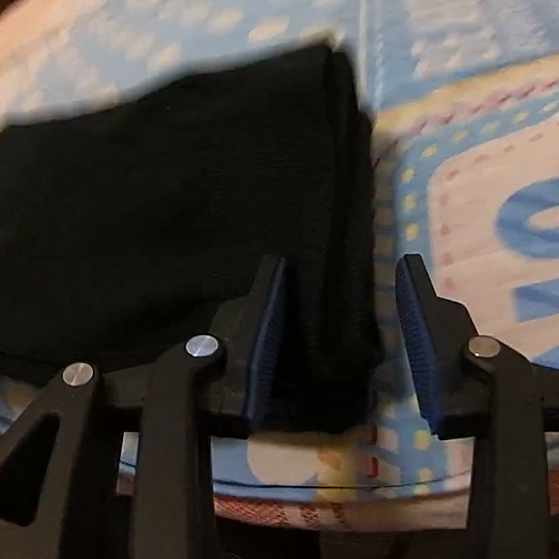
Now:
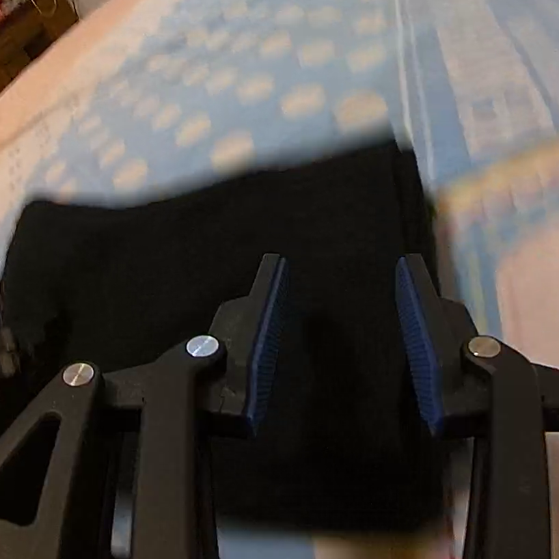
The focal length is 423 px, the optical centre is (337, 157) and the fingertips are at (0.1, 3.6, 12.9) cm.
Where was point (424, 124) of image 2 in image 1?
[377, 54]
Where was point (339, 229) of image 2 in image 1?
[281, 130]
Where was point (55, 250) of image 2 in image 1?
[25, 167]
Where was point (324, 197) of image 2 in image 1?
[271, 104]
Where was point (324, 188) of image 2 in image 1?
[272, 97]
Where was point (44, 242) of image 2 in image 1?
[16, 161]
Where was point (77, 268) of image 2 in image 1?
[46, 177]
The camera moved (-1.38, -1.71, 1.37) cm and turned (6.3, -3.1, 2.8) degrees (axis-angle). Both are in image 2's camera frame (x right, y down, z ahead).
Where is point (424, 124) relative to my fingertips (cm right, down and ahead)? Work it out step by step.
Match in image 1: (377, 54)
Lens distortion: small
Without the rotation = (377, 54) rotated by (-6.3, 3.1, -2.8) degrees = (395, 99)
Disparity in x = 395 - 424 = -29 px
Pixels from centre = 395 - 337 = 58 px
Depth = (focal length * move right - pixels from centre * move ahead) / disparity = (423 * (-1.38) - 58 * 1.37) / (-29) = (-583.74 - 79.46) / (-29) = -663.2 / (-29) = 22.9 cm
Right of the camera = (x - centre x) * depth / focal length = (424 - 337) * 22.9 / 423 = 4.7 cm
Down from the camera = (y - centre y) * depth / focal length = (124 - 157) * 22.9 / 423 = -1.8 cm
Offset = (right, down, depth) - fingertips = (4.7, -1.8, 22.9) - (0.1, 3.6, 12.9) = (4.6, -5.4, 10.0) cm
Between the fingers? no
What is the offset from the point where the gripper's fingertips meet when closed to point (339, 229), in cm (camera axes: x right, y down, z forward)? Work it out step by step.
Match in image 1: (281, 130)
Lens distortion: small
Without the rotation = (281, 130) rotated by (-6.3, 3.1, -2.8) degrees = (304, 179)
Disparity in y = 179 - 229 = -50 px
Pixels from centre = 179 - 157 = 22 px
Depth = (focal length * move down - pixels from centre * move ahead) / disparity = (423 * (-1.71) - 22 * 1.37) / (-50) = (-723.33 - 30.14) / (-50) = -753.47 / (-50) = 15.1 cm
Right of the camera = (x - centre x) * depth / focal length = (339 - 337) * 15.1 / 423 = 0.1 cm
Down from the camera = (y - centre y) * depth / focal length = (229 - 157) * 15.1 / 423 = 2.6 cm
Offset = (right, down, depth) - fingertips = (0.1, 2.6, 15.1) - (0.1, 3.6, 12.9) = (0.0, -1.0, 2.2) cm
Between the fingers? no
